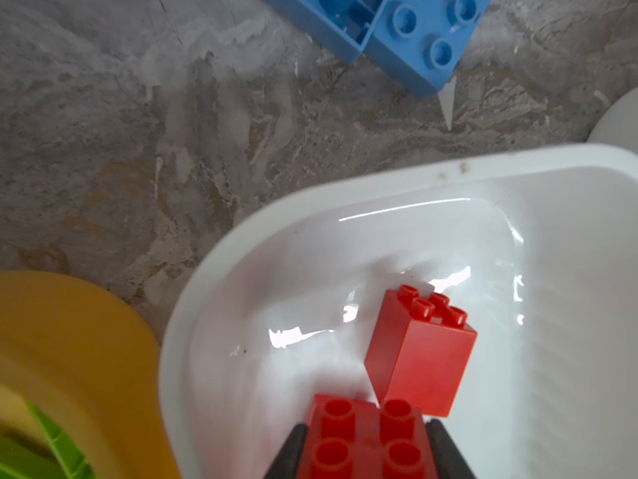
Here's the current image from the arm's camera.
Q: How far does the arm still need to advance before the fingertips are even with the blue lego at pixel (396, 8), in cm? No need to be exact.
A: In the gripper's forward direction, the gap from the tips to the blue lego at pixel (396, 8) measures 7 centimetres.
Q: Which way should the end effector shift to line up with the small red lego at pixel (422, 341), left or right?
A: The small red lego at pixel (422, 341) lies to the gripper's right.
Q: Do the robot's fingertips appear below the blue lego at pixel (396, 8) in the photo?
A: Yes.
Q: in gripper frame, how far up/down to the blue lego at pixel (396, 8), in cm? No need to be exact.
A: The gripper's vertical error to the blue lego at pixel (396, 8), expressed in its own frame, is 11 centimetres up.
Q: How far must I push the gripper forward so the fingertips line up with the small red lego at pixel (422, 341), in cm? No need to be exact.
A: Along the gripper's pointing direction, the small red lego at pixel (422, 341) lies ahead of the fingertips by 4 centimetres.
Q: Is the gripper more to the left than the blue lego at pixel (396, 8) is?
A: yes
